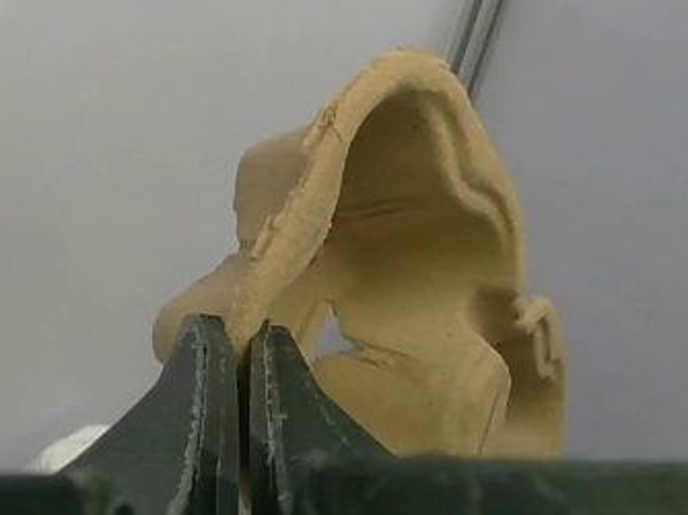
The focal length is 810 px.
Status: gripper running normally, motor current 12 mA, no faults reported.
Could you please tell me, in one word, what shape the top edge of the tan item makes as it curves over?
Arch
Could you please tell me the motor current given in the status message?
12 mA
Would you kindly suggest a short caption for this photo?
Gripper with folded tan material
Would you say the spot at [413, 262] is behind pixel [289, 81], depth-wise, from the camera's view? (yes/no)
No.
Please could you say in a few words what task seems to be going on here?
Gripping and holding up a soft item
